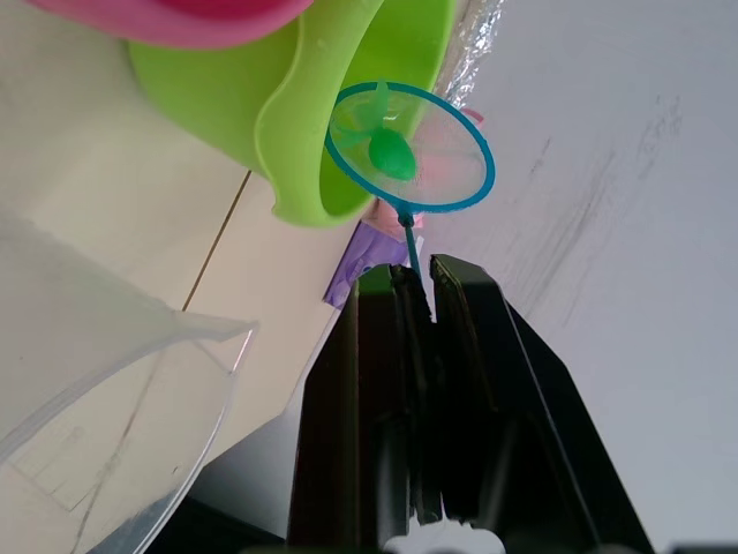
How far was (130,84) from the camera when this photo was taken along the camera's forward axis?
17.6 centimetres

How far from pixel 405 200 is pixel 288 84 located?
0.189 feet

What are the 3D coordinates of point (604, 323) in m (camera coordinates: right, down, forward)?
(0.322, 0.068, 0.613)

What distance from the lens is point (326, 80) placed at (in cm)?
14.7

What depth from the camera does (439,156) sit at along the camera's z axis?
18.2 centimetres

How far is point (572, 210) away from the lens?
0.600 metres

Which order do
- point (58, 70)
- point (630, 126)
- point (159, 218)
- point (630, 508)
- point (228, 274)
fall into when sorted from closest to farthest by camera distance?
point (630, 508), point (58, 70), point (159, 218), point (228, 274), point (630, 126)

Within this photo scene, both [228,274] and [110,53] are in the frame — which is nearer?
[110,53]

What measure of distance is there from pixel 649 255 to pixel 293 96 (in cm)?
59.6

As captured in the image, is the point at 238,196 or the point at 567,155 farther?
the point at 567,155

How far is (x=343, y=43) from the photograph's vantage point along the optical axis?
0.444ft

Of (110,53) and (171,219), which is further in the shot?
(171,219)

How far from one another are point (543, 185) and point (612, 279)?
158mm

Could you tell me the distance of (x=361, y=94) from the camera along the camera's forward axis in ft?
0.567

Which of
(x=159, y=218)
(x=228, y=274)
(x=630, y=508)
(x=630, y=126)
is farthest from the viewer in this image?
(x=630, y=126)

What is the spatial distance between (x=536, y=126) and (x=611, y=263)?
0.208m

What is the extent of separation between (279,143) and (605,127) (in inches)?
21.88

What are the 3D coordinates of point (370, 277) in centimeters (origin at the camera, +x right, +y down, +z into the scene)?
(0.0, 0.1, 8.3)

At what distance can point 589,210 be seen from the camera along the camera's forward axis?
1.955 feet

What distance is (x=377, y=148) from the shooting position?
170mm

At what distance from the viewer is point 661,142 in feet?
1.861

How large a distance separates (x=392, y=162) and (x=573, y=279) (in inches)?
20.39

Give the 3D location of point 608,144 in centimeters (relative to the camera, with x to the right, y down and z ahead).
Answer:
(31.0, -16.7, 57.9)
